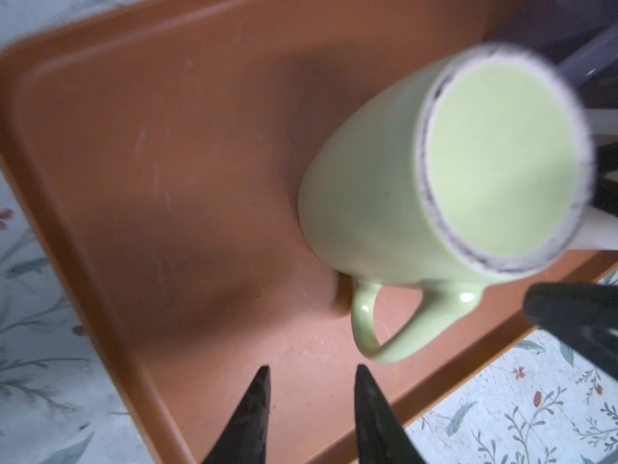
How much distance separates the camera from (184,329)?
0.484 feet

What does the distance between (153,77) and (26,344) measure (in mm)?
149

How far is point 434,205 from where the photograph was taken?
0.063 meters

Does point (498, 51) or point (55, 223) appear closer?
point (498, 51)

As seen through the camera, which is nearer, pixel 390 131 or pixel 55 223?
pixel 390 131

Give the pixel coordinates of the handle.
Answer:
[376,333]

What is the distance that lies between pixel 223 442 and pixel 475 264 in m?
0.074

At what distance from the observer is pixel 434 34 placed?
18.2 cm

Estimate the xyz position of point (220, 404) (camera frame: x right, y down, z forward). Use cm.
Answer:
(-5.1, 9.3, 15.0)

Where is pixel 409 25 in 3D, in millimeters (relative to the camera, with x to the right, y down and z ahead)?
(69, -132, 178)

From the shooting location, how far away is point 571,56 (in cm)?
12.6

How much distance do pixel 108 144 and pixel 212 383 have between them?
13.7 cm

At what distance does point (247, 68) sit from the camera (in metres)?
0.157

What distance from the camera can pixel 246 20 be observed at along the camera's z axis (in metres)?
0.158

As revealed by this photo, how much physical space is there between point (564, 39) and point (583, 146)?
0.365 ft

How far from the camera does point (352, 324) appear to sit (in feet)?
0.491

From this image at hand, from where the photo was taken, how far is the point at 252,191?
156 millimetres

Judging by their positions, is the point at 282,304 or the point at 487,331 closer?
the point at 282,304
